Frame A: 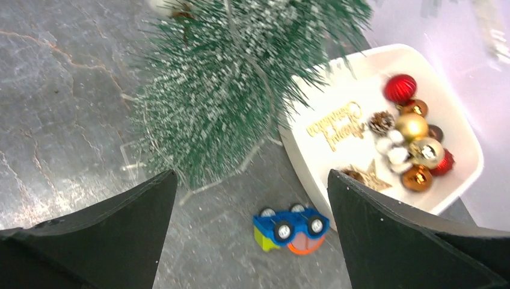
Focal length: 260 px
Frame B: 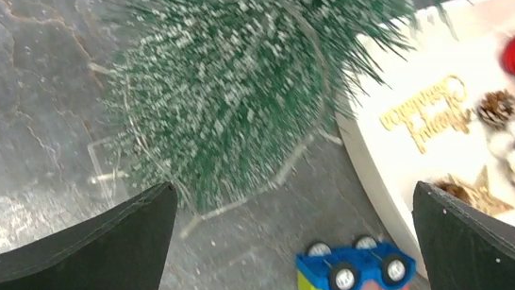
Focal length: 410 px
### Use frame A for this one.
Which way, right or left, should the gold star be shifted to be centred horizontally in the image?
left

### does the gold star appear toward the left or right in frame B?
right

